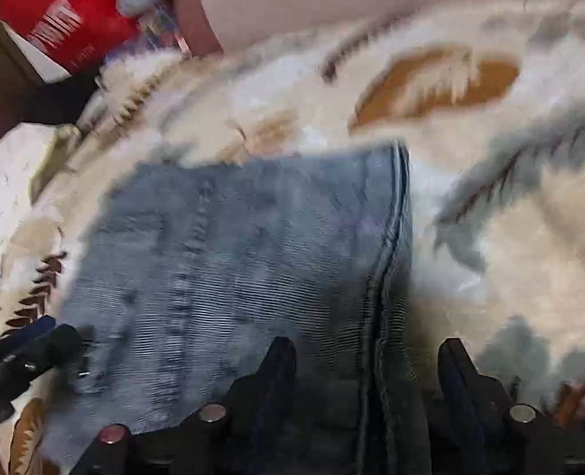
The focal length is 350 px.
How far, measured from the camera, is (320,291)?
0.492 feet

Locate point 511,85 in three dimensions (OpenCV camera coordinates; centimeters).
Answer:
(16.8, -12.6, 22.4)

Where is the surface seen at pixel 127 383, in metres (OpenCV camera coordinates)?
(-0.089, 0.073, 0.159)

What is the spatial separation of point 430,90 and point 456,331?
0.201 metres

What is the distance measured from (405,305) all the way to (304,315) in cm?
4.8

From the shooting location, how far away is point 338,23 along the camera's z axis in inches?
16.84

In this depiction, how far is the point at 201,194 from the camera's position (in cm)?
20.8

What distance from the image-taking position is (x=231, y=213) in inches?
7.45

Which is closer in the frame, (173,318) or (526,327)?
(526,327)

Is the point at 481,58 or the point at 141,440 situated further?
the point at 481,58

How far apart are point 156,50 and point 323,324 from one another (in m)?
0.629

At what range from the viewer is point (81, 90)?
0.621 metres

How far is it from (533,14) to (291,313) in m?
0.409

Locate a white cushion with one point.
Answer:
[6,191]

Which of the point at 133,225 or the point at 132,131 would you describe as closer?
the point at 133,225

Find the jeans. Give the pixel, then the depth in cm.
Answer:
(241, 249), 17.6 cm

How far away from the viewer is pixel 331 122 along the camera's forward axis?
278 millimetres

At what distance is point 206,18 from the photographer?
494 mm

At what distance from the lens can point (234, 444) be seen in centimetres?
7.1
